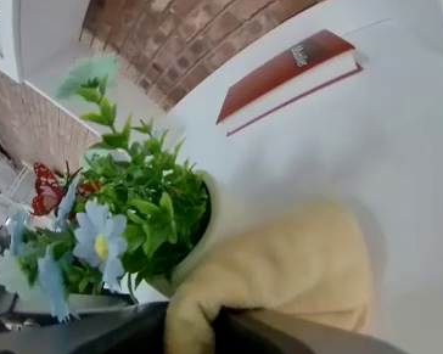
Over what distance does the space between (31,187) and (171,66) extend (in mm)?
3203

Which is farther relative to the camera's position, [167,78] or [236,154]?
[167,78]

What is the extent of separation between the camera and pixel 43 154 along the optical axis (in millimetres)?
1576

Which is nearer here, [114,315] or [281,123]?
[114,315]

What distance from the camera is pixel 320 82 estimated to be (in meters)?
0.27

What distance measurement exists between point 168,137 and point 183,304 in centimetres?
65.3

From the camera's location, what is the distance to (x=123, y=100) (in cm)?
56.5

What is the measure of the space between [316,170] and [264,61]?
35.1cm

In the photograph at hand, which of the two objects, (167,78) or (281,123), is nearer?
(281,123)

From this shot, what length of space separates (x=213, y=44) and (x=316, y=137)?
18.88 inches

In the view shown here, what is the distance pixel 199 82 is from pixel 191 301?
68.6 centimetres

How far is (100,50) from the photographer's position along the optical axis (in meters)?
0.58

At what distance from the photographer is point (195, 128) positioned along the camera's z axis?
22.91 inches

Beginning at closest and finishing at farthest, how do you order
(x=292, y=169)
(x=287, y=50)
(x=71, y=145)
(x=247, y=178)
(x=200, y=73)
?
(x=292, y=169) → (x=247, y=178) → (x=287, y=50) → (x=200, y=73) → (x=71, y=145)

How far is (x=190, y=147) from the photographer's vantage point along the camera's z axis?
0.49 metres

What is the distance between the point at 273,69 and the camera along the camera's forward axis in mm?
341

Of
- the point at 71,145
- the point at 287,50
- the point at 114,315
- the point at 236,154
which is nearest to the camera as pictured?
the point at 114,315

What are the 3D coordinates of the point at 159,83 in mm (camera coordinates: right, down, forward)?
(-231, -373, 672)

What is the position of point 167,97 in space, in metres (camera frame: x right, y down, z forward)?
(-0.210, -0.328, 0.718)

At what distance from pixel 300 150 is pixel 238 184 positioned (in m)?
0.09

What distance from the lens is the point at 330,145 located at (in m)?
0.19

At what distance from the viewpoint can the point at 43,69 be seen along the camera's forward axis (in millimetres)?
382

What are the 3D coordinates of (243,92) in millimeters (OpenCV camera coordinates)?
(48, -174, 373)
